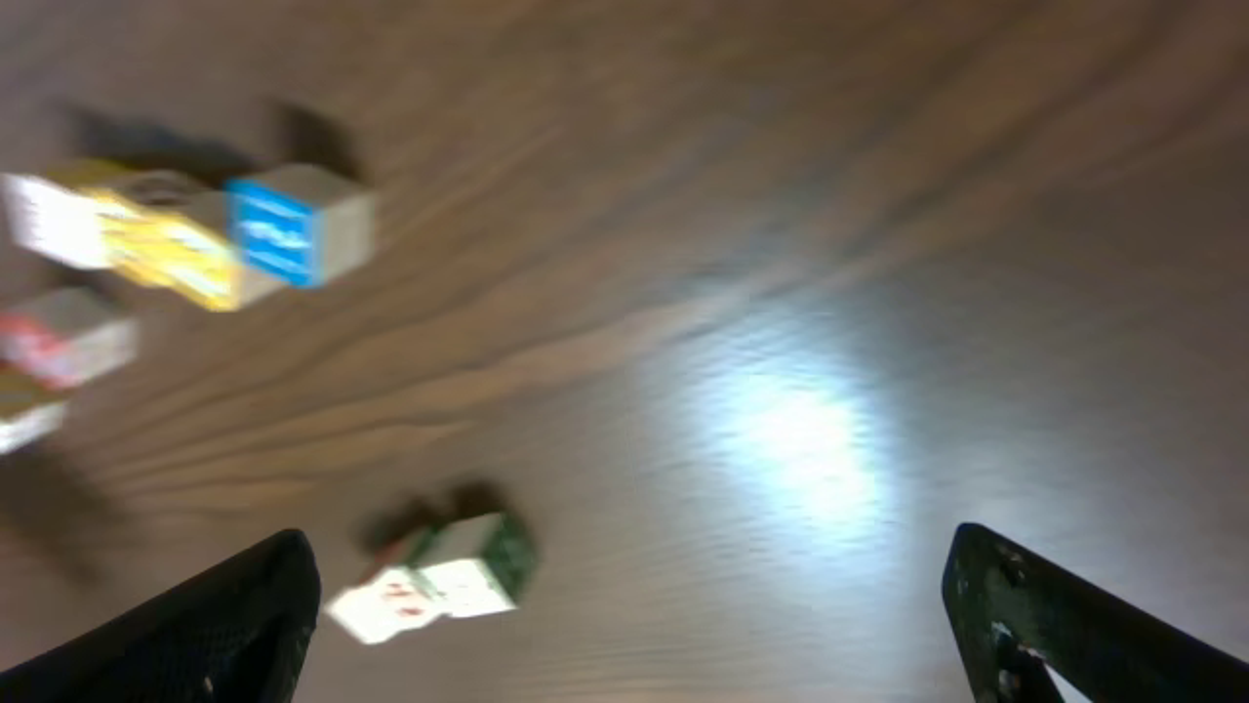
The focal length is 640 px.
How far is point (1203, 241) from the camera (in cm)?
16.1
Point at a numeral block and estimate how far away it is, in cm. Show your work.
Position in the image: (67, 334)
Edges: (54, 294), (85, 382)
Apparent span = sqrt((85 - 54)**2 + (382 - 294)**2) = 93 px
Real span ~ 4.2 cm
Distance = focal length * real span / apparent span = 640 * 4.2 / 93 = 28.9 cm
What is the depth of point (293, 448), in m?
0.30
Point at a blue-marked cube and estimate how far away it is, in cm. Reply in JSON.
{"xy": [301, 211], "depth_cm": 20.1}
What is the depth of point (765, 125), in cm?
17.9
